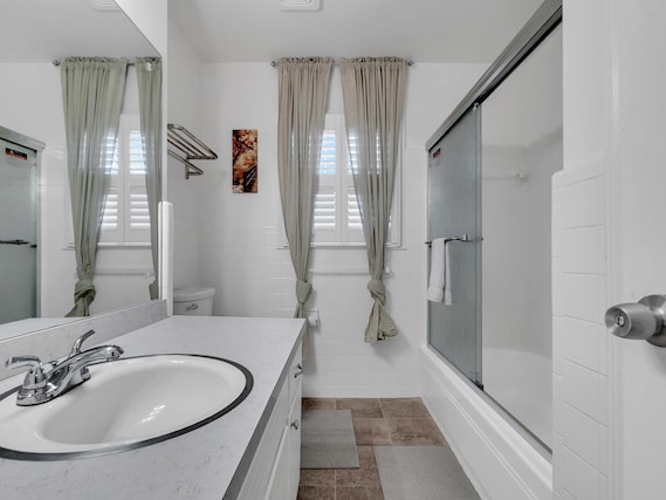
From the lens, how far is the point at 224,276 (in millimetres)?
2060

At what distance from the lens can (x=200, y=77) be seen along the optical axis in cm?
204

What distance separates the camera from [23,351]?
2.21 ft

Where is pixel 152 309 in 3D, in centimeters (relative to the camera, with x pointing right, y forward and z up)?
(-75, 116, -25)

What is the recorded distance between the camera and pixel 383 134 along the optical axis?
1.99 m

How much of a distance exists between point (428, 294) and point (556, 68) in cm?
135

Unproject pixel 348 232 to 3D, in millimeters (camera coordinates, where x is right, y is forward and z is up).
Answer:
(115, 2044, 129)

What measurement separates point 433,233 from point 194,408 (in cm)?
175

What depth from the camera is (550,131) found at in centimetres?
157

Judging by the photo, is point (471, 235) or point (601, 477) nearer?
point (601, 477)

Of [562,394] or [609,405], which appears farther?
[562,394]

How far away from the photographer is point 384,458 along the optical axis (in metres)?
1.43

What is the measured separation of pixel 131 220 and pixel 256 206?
104 cm

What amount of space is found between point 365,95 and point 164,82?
4.23 feet

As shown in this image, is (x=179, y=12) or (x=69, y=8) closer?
(x=69, y=8)

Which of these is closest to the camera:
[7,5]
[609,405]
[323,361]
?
[609,405]

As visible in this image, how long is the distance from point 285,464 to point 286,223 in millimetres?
1444

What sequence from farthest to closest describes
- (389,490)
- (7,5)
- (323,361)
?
1. (323,361)
2. (389,490)
3. (7,5)

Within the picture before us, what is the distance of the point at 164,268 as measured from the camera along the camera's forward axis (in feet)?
4.16

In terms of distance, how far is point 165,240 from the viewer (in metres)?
1.25

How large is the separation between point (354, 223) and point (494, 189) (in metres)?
0.93

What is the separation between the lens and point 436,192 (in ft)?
6.37

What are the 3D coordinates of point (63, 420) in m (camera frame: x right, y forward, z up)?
(-0.53, 0.54, -0.33)
